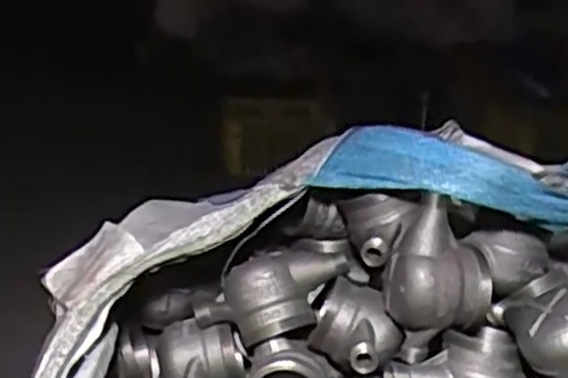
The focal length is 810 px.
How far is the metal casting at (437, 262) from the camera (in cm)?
73.7
